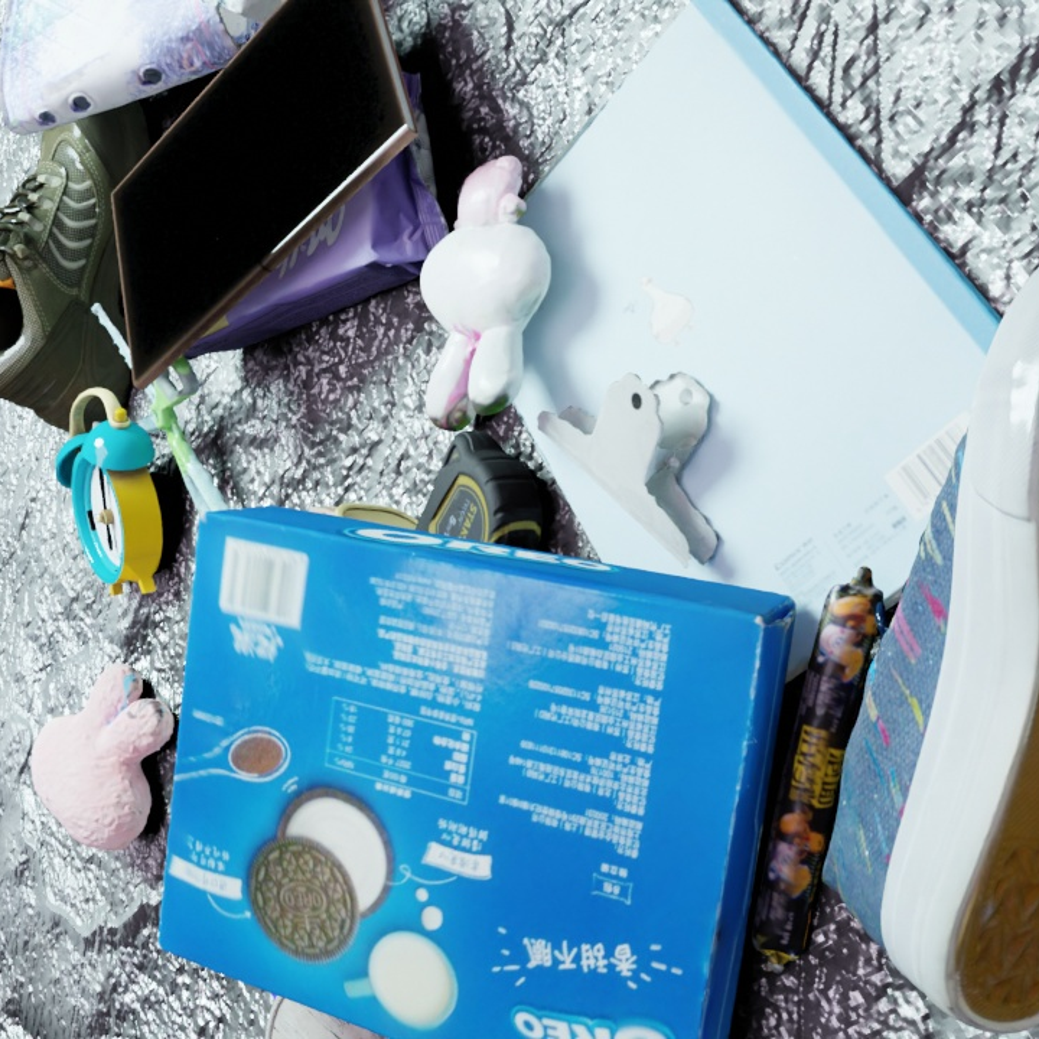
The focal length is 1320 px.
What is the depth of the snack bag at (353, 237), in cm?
70.2
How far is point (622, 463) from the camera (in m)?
0.511
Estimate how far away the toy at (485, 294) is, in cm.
59.4
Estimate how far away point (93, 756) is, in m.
0.787
